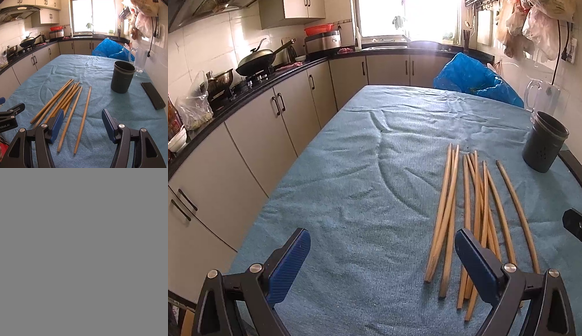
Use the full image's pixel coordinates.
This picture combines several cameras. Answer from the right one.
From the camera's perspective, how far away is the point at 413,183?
247 millimetres

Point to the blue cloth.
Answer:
[355, 187]

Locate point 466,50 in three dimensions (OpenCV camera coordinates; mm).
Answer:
(919, -1244, 1373)

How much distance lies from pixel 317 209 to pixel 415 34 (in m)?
2.113

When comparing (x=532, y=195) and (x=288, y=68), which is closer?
(x=532, y=195)

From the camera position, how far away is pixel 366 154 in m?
0.303

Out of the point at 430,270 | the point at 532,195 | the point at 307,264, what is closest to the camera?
the point at 430,270

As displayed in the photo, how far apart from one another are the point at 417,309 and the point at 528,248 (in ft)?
0.527

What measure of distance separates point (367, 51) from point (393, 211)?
4.919ft

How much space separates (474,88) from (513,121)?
44.7 cm

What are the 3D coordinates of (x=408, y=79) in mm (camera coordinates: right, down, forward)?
(276, -765, 1379)

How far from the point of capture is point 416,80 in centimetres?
136.5

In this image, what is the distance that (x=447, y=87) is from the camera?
70.7 centimetres

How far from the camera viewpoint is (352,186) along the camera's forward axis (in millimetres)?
251

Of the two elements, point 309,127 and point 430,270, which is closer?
point 430,270

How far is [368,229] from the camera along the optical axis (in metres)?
0.198

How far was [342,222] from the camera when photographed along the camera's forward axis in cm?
20.6

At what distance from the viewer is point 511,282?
1.84 inches
